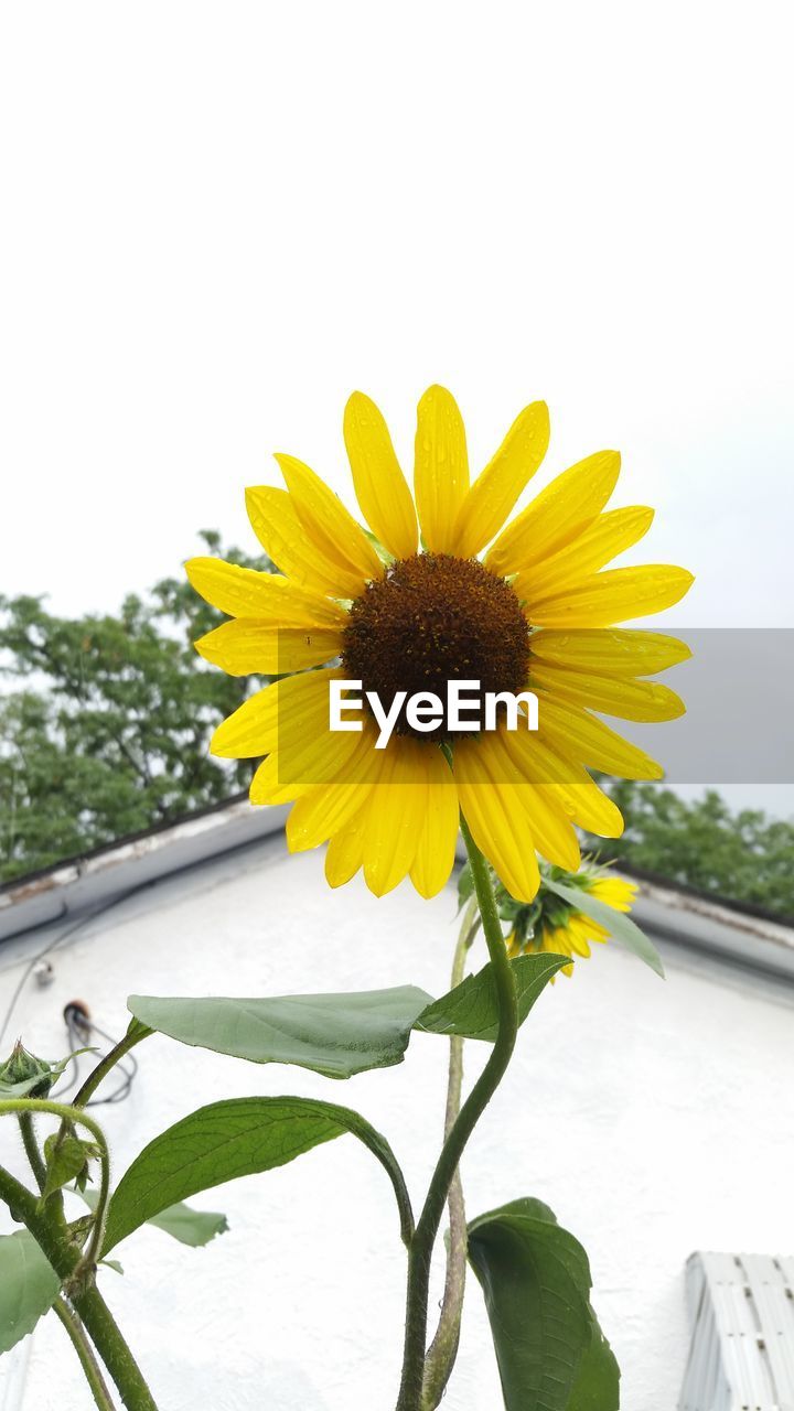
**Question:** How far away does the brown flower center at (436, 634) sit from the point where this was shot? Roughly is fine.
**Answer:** 18 in

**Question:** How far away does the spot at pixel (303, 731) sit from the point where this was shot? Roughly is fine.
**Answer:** 17 in

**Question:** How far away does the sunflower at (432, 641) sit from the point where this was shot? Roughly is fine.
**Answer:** 18 in

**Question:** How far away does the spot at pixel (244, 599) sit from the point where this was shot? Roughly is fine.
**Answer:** 17 in

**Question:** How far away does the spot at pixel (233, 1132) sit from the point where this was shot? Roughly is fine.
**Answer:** 16 in

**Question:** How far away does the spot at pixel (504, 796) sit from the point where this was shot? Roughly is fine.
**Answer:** 17 in

